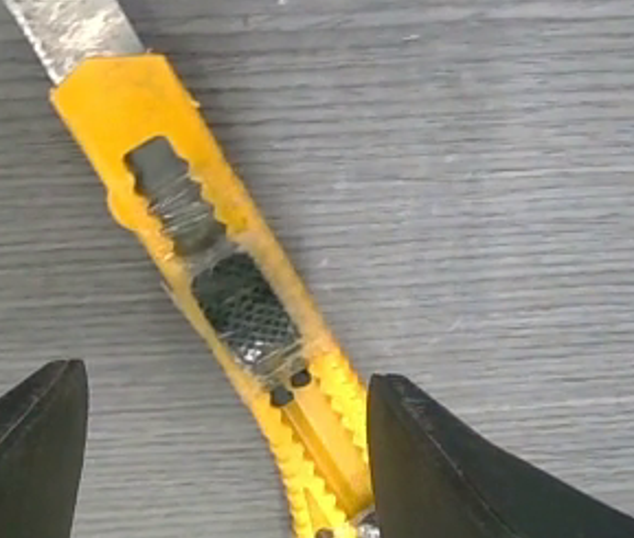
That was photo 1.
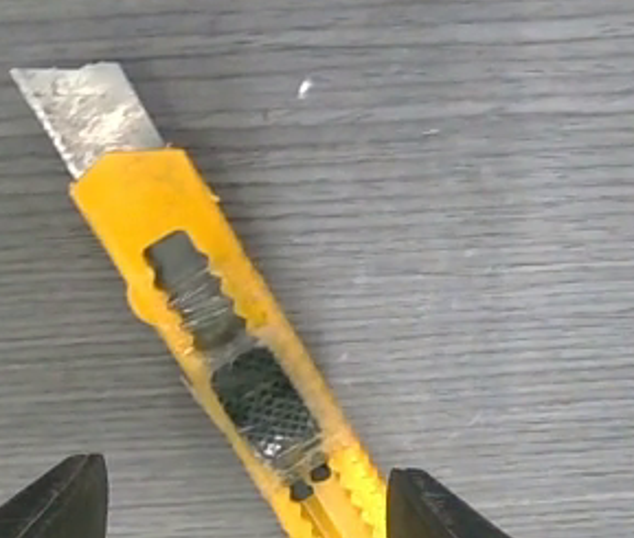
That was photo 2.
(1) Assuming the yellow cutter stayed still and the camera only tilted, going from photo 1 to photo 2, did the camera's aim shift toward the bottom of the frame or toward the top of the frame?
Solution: toward the top of the frame
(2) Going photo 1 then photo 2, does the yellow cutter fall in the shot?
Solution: yes
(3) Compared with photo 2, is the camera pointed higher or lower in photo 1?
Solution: lower
